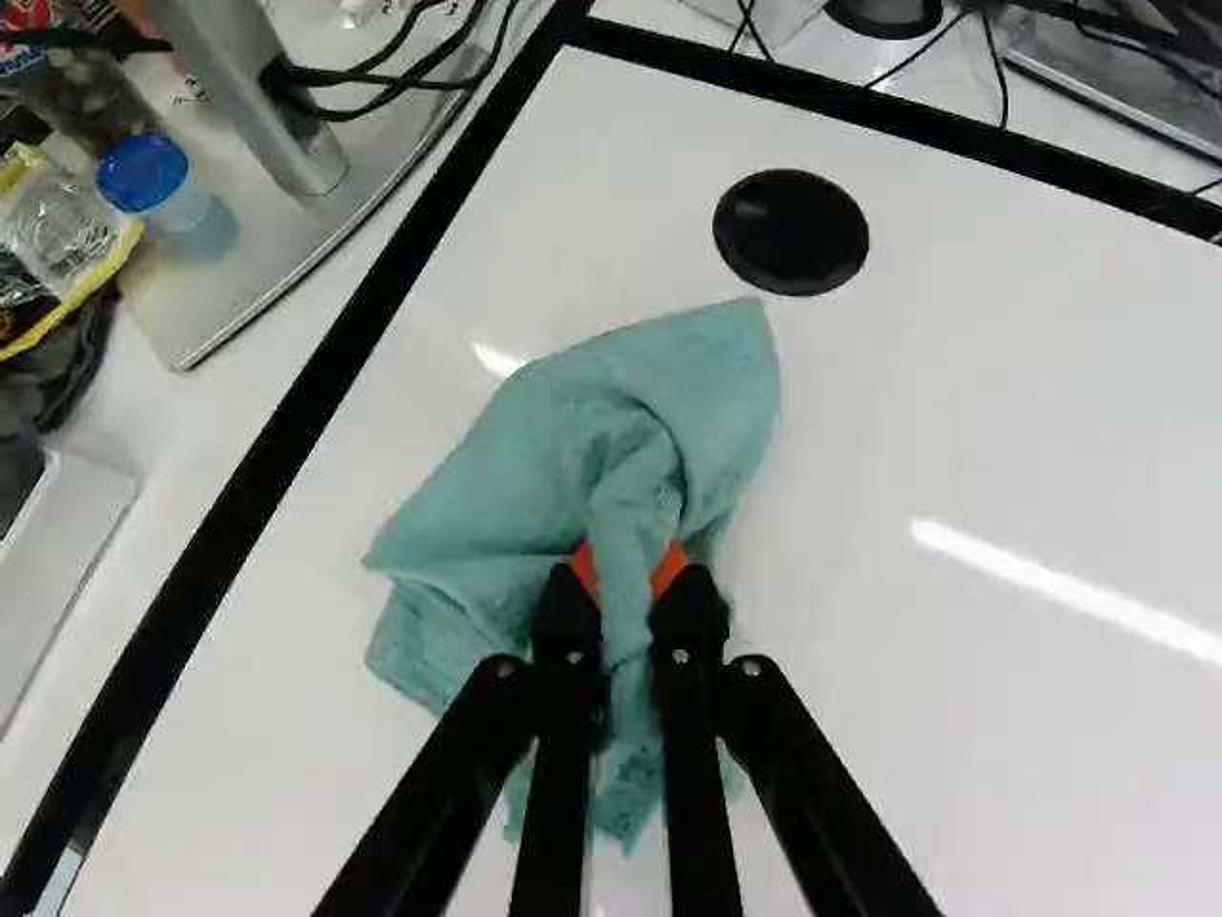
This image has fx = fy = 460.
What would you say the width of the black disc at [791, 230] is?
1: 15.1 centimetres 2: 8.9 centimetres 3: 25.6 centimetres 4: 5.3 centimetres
2
